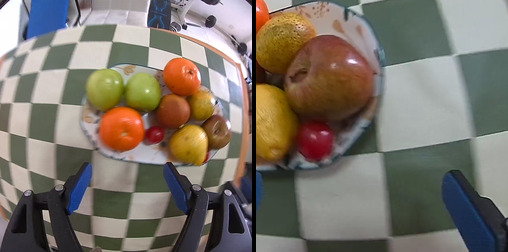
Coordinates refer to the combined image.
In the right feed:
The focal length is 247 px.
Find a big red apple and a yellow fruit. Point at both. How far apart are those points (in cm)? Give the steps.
Big red apple: pixel (329, 76), depth ~ 14.7 cm
Yellow fruit: pixel (261, 121), depth ~ 15.3 cm
Difference across the image ~ 5.3 cm
Depth difference = 15.3 - 14.7 = 0.6 cm
Straight-line distance = sqrt(difference across the image**2 + depth difference**2) = sqrt(5.3**2 + 0.6**2) = 5.3 cm
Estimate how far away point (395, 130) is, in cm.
19.4
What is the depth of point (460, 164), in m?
0.175
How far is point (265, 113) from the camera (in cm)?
15.6
